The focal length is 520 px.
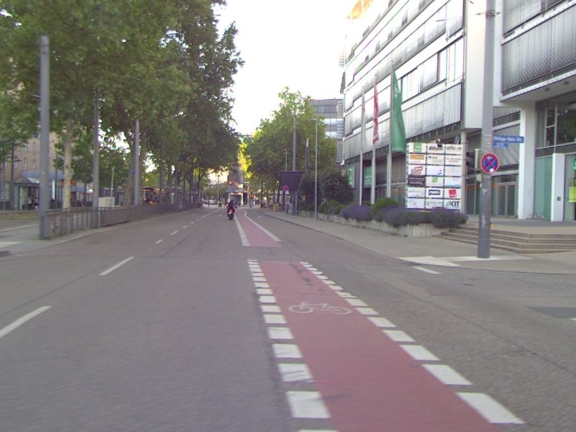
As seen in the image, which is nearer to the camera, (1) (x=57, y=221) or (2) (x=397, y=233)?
(1) (x=57, y=221)

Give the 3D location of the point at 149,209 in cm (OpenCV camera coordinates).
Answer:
(-1092, -47, 4008)

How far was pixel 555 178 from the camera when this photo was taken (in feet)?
95.0

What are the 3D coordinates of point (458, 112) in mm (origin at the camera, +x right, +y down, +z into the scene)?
(11831, -6951, 36937)

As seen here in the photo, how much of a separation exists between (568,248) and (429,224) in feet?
23.9

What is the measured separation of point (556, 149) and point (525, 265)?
17.8 meters

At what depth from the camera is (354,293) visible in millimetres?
8942

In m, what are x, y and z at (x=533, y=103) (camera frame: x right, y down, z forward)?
(14.41, -6.40, 31.51)

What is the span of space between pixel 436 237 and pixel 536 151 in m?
13.7

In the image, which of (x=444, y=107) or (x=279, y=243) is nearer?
(x=279, y=243)

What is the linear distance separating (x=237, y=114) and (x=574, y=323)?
69.4m

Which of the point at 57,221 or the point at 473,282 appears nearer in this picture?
the point at 473,282

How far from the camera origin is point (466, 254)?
15892 mm

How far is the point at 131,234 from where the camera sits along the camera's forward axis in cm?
1846

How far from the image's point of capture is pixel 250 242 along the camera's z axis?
56.9 ft

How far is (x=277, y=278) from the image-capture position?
10.0 meters

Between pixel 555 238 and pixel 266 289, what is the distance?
43.8 feet

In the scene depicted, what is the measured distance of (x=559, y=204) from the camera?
29.0 meters

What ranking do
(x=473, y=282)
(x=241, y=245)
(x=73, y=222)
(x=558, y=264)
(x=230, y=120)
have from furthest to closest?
1. (x=230, y=120)
2. (x=73, y=222)
3. (x=241, y=245)
4. (x=558, y=264)
5. (x=473, y=282)

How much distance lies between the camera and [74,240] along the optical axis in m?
15.7

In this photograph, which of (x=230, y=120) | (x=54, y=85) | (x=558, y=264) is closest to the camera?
(x=558, y=264)

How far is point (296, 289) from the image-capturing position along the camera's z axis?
8.87 m

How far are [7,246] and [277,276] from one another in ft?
25.7
